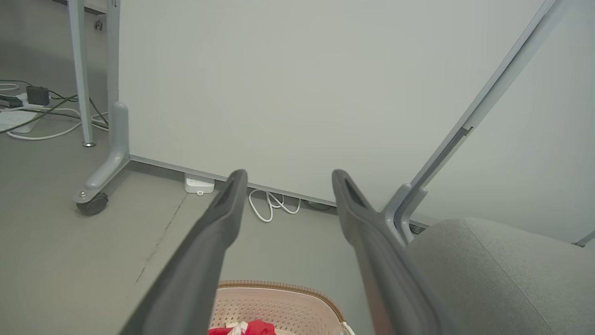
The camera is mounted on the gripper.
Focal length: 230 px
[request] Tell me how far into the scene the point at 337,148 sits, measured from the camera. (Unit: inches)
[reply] 29 inches.
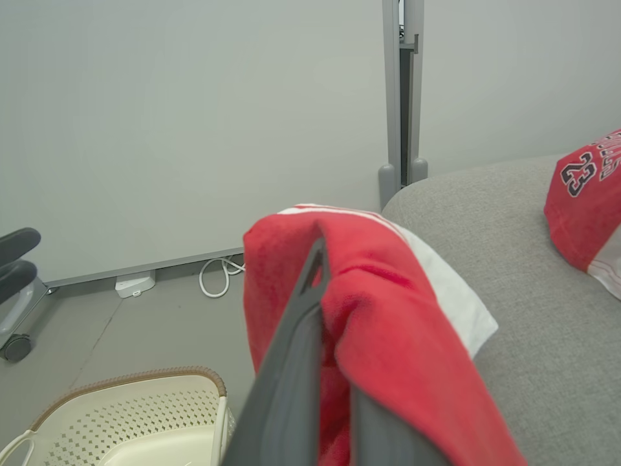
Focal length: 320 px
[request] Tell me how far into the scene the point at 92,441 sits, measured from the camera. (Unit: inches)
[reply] 21 inches.
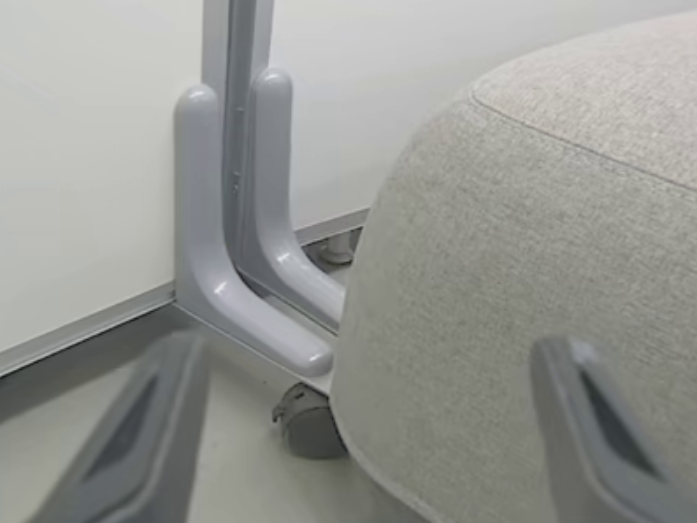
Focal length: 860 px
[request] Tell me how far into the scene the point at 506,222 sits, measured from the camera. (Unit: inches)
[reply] 15 inches.
